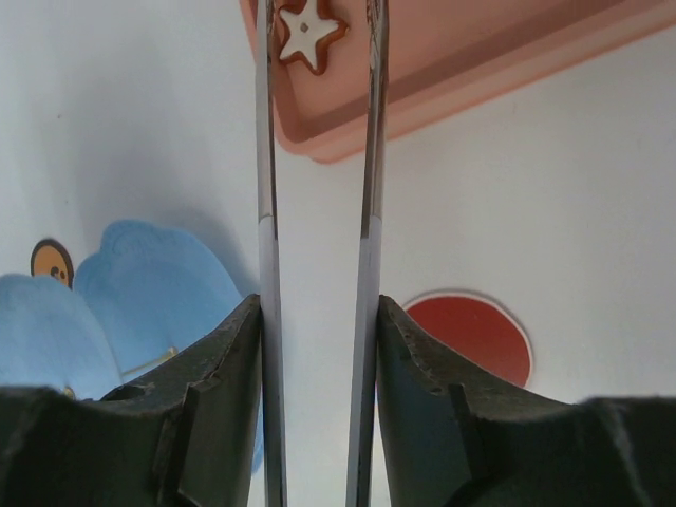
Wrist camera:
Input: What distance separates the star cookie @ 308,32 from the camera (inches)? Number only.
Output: 10.6
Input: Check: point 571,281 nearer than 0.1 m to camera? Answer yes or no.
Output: No
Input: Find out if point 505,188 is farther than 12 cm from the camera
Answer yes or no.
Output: Yes
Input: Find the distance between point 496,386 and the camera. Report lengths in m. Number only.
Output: 0.080
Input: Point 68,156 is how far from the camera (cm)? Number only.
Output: 46.2
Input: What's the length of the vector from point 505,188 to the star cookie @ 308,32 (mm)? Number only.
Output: 147
